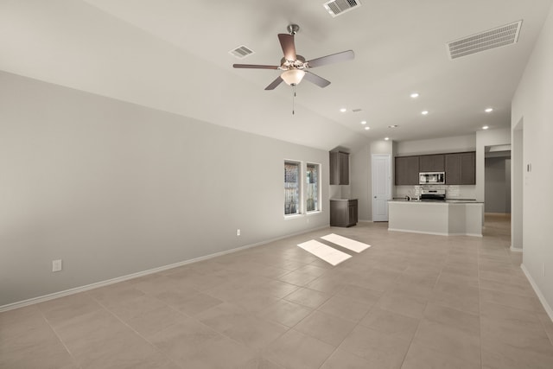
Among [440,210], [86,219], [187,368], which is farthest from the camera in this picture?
[440,210]

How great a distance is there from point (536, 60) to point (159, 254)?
19.9 ft

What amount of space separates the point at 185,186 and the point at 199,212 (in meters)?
0.56

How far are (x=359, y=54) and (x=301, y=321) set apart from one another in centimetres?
348

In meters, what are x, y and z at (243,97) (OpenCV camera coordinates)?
(-0.61, -1.60, 4.79)

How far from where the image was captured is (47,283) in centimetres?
317

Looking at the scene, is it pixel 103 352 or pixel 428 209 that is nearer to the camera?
pixel 103 352

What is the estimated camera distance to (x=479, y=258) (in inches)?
192

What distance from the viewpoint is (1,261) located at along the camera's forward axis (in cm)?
287

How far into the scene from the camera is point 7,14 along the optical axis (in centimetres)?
245

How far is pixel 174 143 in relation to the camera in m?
4.45

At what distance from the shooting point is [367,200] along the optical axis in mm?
10211

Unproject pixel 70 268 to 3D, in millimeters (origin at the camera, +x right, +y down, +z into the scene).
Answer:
(-2623, 1067, 3332)

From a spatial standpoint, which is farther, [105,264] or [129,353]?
[105,264]

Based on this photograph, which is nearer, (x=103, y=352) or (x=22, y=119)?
(x=103, y=352)

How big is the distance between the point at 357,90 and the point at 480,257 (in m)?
3.97

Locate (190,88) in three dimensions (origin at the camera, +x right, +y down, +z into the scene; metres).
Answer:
(-1.36, -1.51, 4.13)

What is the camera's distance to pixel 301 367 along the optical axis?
1.93 meters

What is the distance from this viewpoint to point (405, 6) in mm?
2713

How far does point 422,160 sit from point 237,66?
8911 millimetres

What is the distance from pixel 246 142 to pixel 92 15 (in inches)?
135

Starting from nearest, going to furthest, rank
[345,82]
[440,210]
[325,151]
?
1. [345,82]
2. [440,210]
3. [325,151]

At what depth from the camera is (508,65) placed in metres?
4.08
